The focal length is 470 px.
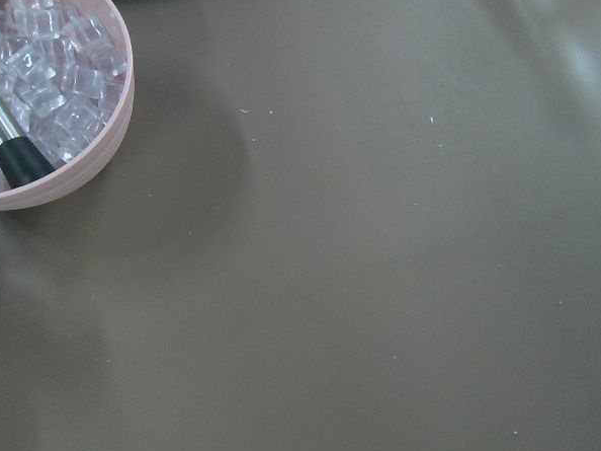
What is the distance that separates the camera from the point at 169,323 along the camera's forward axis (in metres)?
0.38

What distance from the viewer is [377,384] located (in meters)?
0.38

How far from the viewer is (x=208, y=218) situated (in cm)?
40.8

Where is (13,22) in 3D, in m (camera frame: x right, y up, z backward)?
(-0.227, 0.161, -0.374)

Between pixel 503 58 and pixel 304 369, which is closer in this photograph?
pixel 304 369

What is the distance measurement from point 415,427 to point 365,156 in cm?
23.6

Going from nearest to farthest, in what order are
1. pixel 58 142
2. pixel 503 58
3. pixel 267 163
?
pixel 58 142
pixel 267 163
pixel 503 58

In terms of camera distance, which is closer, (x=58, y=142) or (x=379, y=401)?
(x=58, y=142)

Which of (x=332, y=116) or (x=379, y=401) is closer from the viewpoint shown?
(x=379, y=401)

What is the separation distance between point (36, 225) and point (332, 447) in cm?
29.9

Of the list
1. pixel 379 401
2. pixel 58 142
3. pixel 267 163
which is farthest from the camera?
pixel 267 163

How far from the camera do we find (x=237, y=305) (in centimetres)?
38.9

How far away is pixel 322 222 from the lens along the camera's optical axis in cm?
41.7

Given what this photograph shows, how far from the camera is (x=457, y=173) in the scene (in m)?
0.44

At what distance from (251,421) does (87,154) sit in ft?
0.76

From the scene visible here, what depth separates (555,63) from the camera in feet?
1.62

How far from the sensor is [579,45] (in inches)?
19.83

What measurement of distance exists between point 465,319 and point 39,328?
347 millimetres

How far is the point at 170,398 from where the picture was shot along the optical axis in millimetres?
364

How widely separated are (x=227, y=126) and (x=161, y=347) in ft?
0.66

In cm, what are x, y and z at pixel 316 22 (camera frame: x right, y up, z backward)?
(1.6, 20.6, -47.9)

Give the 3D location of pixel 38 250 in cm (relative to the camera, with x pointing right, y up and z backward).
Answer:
(-21.3, -2.1, -38.7)

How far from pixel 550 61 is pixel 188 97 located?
37.8 centimetres
